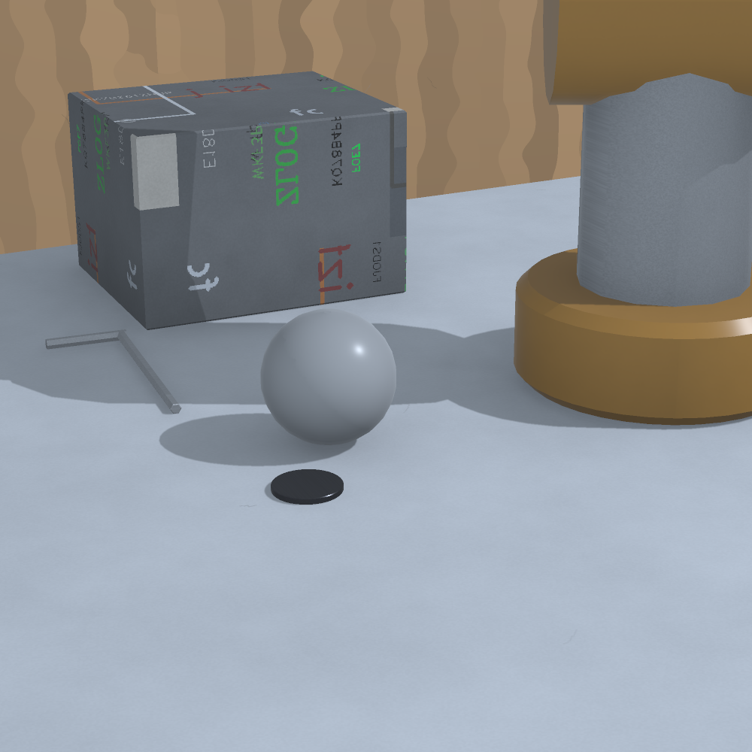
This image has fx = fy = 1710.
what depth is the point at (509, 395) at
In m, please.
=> I'd estimate 0.582 metres.
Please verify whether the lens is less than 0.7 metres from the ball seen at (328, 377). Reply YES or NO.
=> YES.
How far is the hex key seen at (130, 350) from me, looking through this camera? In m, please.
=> The depth is 0.617 metres.
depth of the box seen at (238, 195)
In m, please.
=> Maybe 0.644 metres.
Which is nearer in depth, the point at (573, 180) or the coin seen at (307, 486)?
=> That would be the coin seen at (307, 486).
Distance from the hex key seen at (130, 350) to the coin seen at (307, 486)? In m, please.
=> My estimate is 0.136 metres.
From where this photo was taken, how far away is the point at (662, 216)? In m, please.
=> About 0.550 metres.
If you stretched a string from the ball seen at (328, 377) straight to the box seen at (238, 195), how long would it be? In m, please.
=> About 0.149 metres, straight-line.
